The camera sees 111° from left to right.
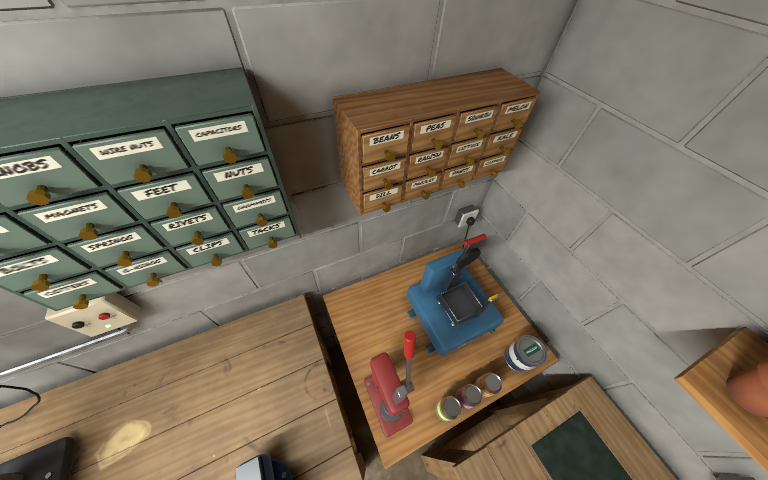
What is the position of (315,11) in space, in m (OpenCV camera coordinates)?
(-0.121, -0.403, 0.474)

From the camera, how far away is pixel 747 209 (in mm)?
537

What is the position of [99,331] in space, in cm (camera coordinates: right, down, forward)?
(-79.1, 25.4, 74.8)

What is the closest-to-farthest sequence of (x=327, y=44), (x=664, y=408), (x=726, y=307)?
(x=327, y=44) → (x=726, y=307) → (x=664, y=408)

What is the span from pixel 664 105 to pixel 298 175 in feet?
2.837

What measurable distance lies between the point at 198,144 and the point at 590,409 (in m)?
1.325

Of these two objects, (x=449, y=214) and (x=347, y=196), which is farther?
(x=449, y=214)

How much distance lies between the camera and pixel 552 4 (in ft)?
2.163

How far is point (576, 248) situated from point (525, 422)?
0.600 m

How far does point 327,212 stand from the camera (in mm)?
859

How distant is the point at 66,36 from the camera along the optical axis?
1.234ft

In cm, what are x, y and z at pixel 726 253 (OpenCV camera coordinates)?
(74.3, 2.9, 58.3)

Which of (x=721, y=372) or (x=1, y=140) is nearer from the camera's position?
(x=1, y=140)

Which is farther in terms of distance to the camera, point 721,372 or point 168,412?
point 168,412

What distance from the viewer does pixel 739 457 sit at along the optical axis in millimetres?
679

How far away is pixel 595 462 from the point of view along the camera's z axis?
32.58 inches

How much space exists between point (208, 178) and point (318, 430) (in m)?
0.815

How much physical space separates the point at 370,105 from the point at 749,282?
34.77 inches

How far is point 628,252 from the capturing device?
758 mm

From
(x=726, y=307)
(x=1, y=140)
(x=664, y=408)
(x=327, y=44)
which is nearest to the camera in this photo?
(x=1, y=140)

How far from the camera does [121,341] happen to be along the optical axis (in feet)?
2.929

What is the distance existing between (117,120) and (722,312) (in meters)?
1.216

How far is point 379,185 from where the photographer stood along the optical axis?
0.647 meters
